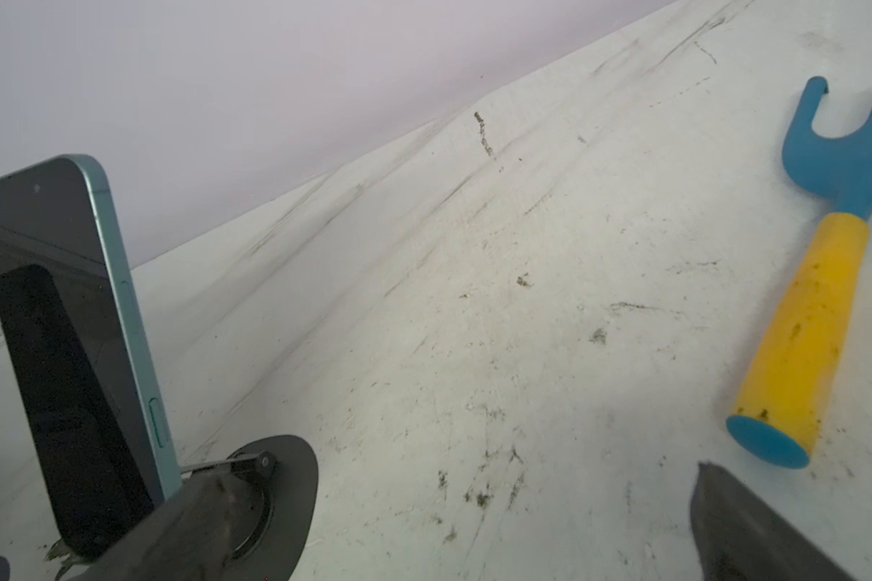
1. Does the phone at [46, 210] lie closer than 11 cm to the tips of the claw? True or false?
false
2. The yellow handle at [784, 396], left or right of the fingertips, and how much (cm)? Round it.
It's 11 cm right.
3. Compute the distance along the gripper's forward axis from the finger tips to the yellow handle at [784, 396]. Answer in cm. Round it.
6 cm forward.
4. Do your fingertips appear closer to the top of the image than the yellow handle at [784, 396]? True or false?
False.
